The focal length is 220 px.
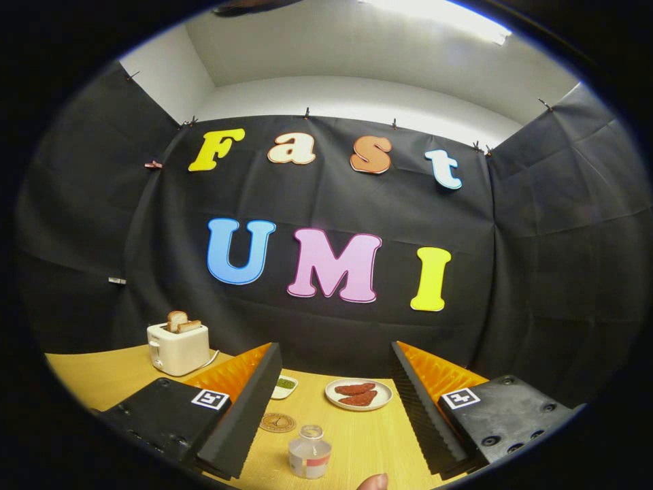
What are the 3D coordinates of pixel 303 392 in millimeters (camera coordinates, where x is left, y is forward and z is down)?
(74, 491, 469)

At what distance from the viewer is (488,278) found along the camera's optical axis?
80.0cm

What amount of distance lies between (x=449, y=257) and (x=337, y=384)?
27.93 inches

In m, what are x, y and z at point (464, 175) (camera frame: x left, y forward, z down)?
(-0.699, 0.938, -0.418)

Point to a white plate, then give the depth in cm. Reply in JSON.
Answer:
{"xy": [359, 394], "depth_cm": 50.0}

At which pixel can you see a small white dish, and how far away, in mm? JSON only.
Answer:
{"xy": [285, 386], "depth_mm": 513}

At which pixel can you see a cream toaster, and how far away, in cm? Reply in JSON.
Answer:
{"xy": [178, 348], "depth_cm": 46.3}

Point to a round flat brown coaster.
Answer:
[277, 422]

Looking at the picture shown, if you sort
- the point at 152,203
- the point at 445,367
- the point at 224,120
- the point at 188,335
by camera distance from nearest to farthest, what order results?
1. the point at 445,367
2. the point at 188,335
3. the point at 152,203
4. the point at 224,120

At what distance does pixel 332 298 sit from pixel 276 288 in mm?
225

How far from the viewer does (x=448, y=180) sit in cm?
93.9

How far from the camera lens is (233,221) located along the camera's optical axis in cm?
92.4

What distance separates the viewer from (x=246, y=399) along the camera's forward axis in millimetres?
69

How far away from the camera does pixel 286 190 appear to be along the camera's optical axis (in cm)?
94.8

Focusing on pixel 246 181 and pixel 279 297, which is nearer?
pixel 279 297

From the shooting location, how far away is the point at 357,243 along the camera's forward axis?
872 millimetres

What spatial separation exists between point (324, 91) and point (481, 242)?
150.2 cm

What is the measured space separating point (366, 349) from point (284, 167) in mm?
977

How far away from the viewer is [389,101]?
118.3cm

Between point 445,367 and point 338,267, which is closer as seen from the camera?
point 445,367

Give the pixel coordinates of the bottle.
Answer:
[309, 452]

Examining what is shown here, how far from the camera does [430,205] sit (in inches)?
35.61
